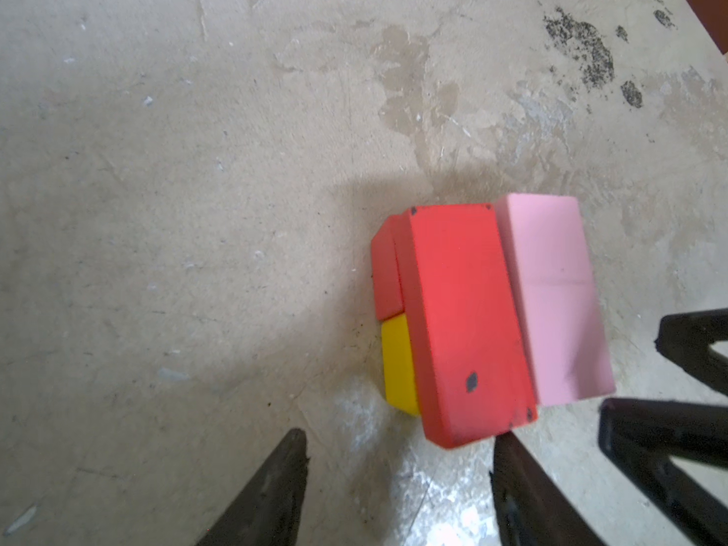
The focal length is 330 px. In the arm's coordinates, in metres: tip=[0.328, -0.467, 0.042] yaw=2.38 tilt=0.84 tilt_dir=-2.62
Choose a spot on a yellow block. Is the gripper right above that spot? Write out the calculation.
Yellow block: pixel (397, 368)
Where the gripper would land: (374, 439)
Error right in the image ≈ 0.003 m
Error up in the image ≈ 0.021 m
Image right, in the arm's axes = (cos(yaw), sin(yaw)) = (cos(2.38), sin(2.38)) = (-0.724, 0.690)
Image up, in the arm's axes = (-sin(yaw), cos(yaw)) = (-0.690, -0.724)
Move = error right * image right + error up * image up = 0.003 * (-0.724, 0.690) + 0.021 * (-0.690, -0.724) = (-0.017, -0.013) m
New position = tip + move = (0.328, -0.467) + (-0.017, -0.013) = (0.311, -0.480) m
Distance to move = sqrt((-0.017)^2 + (-0.013)^2) = 0.021 m
Lined up (within 0.02 m)? 0.021 >= 0.02, so no
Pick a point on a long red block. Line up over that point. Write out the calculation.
Long red block: pixel (462, 317)
Where the gripper would land: (374, 439)
Error right in the image ≈ 0.013 m
Error up in the image ≈ 0.033 m
Image right, in the arm's axes = (cos(yaw), sin(yaw)) = (cos(2.38), sin(2.38)) = (-0.724, 0.690)
Image up, in the arm's axes = (-sin(yaw), cos(yaw)) = (-0.690, -0.724)
Move = error right * image right + error up * image up = 0.013 * (-0.724, 0.690) + 0.033 * (-0.690, -0.724) = (-0.032, -0.015) m
New position = tip + move = (0.328, -0.467) + (-0.032, -0.015) = (0.296, -0.482) m
Distance to move = sqrt((-0.032)^2 + (-0.015)^2) = 0.035 m
Lined up before moving (within 0.02 m)? 0.035 >= 0.02, so no
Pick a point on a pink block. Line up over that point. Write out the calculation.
Pink block: pixel (555, 302)
Where the gripper would land: (374, 439)
Error right in the image ≈ 0.045 m
Error up in the image ≈ 0.039 m
Image right, in the arm's axes = (cos(yaw), sin(yaw)) = (cos(2.38), sin(2.38)) = (-0.724, 0.690)
Image up, in the arm's axes = (-sin(yaw), cos(yaw)) = (-0.690, -0.724)
Move = error right * image right + error up * image up = 0.045 * (-0.724, 0.690) + 0.039 * (-0.690, -0.724) = (-0.059, 0.003) m
New position = tip + move = (0.328, -0.467) + (-0.059, 0.003) = (0.269, -0.464) m
Distance to move = sqrt((-0.059)^2 + 0.003^2) = 0.059 m
Lined up before moving (within 0.02 m)? 0.059 >= 0.02, so no
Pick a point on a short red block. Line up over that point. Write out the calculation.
Short red block: pixel (386, 270)
Where the gripper would land: (374, 439)
Error right in the image ≈ -0.002 m
Error up in the image ≈ 0.052 m
Image right, in the arm's axes = (cos(yaw), sin(yaw)) = (cos(2.38), sin(2.38)) = (-0.724, 0.690)
Image up, in the arm's axes = (-sin(yaw), cos(yaw)) = (-0.690, -0.724)
Move = error right * image right + error up * image up = -0.002 * (-0.724, 0.690) + 0.052 * (-0.690, -0.724) = (-0.034, -0.039) m
New position = tip + move = (0.328, -0.467) + (-0.034, -0.039) = (0.294, -0.506) m
Distance to move = sqrt((-0.034)^2 + (-0.039)^2) = 0.052 m
Lined up before moving (within 0.02 m)? 0.052 >= 0.02, so no
